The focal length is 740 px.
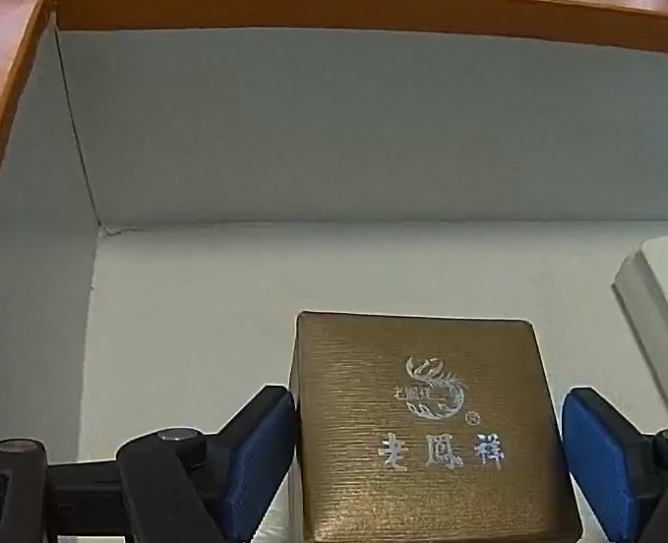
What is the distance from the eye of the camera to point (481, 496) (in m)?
0.136

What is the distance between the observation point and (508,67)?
0.765 ft

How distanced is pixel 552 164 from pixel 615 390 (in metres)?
0.092

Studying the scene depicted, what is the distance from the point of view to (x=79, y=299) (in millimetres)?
252

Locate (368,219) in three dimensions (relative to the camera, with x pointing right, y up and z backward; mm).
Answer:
(14, 21, -295)

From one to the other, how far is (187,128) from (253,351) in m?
0.083

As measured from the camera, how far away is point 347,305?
278mm

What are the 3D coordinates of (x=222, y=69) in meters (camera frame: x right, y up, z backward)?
(-0.036, 0.063, -0.224)

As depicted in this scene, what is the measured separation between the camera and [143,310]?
26.9 cm

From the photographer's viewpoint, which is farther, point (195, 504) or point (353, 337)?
point (353, 337)

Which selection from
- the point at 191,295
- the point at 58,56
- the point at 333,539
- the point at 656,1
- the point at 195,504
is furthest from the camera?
the point at 656,1

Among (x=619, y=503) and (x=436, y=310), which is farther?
(x=436, y=310)

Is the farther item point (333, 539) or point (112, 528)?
point (333, 539)

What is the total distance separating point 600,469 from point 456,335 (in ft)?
0.163

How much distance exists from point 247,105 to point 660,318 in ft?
0.577

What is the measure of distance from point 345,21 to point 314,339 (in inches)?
4.26

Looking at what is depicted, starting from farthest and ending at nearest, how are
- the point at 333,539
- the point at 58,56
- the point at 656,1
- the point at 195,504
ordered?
the point at 656,1 > the point at 58,56 > the point at 333,539 > the point at 195,504

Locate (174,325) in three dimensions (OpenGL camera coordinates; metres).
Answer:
(-0.059, -0.020, -0.267)

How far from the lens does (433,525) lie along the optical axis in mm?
132

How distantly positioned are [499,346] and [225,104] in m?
0.129

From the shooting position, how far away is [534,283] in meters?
0.289

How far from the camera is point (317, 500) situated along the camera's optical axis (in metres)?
0.134

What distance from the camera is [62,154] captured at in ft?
0.736
